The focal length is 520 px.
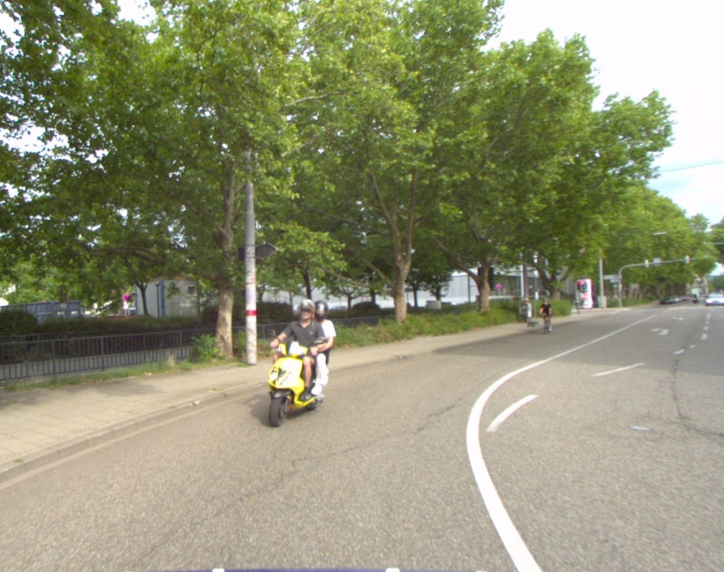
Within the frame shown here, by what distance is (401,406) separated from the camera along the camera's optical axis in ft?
29.9

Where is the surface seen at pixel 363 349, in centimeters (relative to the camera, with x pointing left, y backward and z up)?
(10, -1920, -229)

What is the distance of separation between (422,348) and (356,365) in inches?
228

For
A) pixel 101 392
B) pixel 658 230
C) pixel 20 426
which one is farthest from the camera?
pixel 658 230

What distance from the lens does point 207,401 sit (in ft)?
28.0

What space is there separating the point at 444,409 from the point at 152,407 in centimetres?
474

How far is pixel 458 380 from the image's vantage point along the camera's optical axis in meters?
12.5

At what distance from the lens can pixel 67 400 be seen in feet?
26.9

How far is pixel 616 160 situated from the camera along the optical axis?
33.8 m

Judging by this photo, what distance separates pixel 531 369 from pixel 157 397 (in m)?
9.43

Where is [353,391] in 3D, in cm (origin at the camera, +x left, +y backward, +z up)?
(25, -1080, -215)

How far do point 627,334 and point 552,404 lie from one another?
18453 millimetres

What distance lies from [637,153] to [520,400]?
26.0 meters

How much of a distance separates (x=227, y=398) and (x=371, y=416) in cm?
256

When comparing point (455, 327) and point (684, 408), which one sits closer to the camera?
point (684, 408)

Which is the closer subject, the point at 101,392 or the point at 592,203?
the point at 101,392

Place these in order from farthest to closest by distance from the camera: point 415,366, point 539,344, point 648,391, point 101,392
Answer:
point 539,344, point 415,366, point 648,391, point 101,392

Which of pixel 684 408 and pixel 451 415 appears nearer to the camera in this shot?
pixel 451 415

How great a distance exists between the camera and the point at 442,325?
26.5 meters

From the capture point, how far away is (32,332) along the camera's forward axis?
49.2 ft

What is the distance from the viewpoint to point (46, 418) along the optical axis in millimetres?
6831

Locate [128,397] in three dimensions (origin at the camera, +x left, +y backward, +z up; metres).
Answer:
(4.27, -8.68, -2.05)

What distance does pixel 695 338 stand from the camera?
75.8 ft
